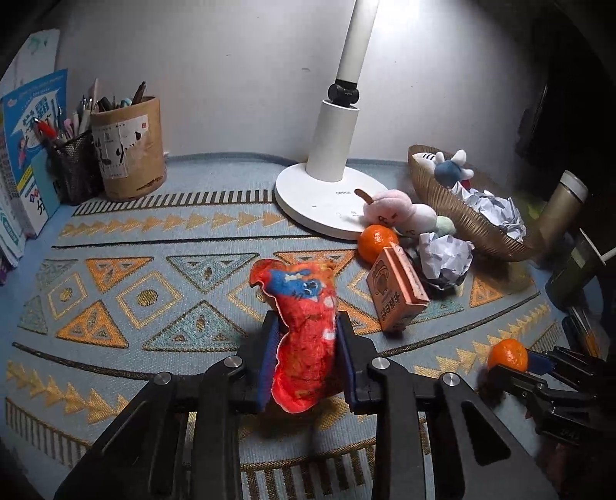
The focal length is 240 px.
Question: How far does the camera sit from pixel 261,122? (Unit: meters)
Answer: Around 0.297m

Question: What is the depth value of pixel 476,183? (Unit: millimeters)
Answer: Around 374mm

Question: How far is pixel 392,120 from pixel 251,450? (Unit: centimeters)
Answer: Around 43.8cm

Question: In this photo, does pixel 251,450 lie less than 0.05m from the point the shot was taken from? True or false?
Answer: False

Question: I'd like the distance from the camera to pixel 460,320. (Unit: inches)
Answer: Around 7.6in

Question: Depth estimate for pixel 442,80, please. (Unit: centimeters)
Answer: Around 26.6cm

